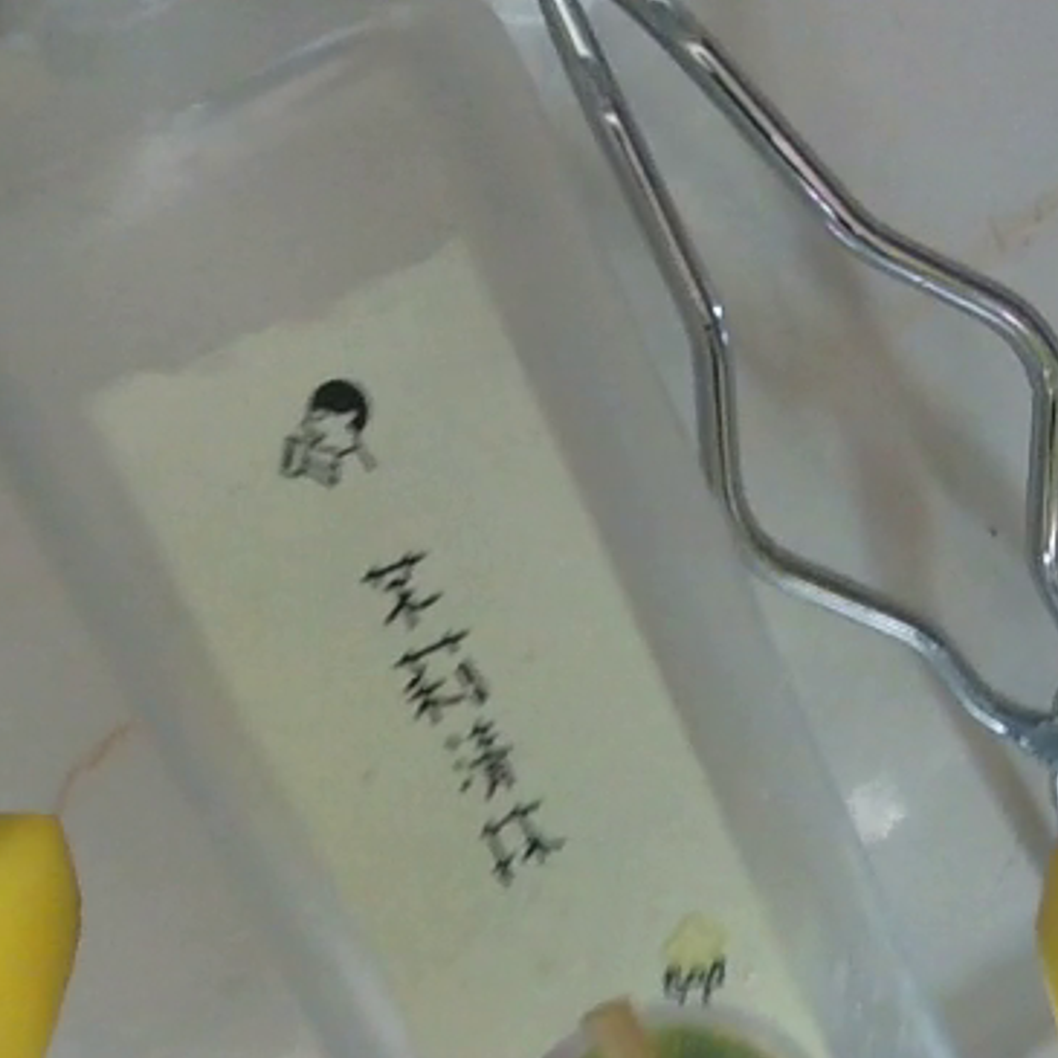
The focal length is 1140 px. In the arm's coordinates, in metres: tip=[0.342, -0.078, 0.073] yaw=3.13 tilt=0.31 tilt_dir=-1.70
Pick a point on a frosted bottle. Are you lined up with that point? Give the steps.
Frosted bottle: at (439, 642)
Where the gripper would land: (560, 857)
Gap right in the picture ≈ -0.010 m
Gap up in the picture ≈ 0.020 m
Picture right, in the arm's axes = (cos(yaw), sin(yaw)) = (cos(3.13), sin(3.13)) = (-1.000, 0.012)
Picture up, in the arm's axes = (-sin(yaw), cos(yaw)) = (-0.012, -1.000)
Move = gap right * picture right + gap up * picture up = -0.010 * (-1.000, 0.012) + 0.020 * (-0.012, -1.000) = (0.010, -0.020) m
New position = tip + move = (0.342, -0.078) + (0.010, -0.020) = (0.352, -0.098) m
Length of the move = sqrt(0.010^2 + (-0.020)^2) = 0.022 m
Lined up (within 0.02 m)? 0.022 >= 0.02, so no
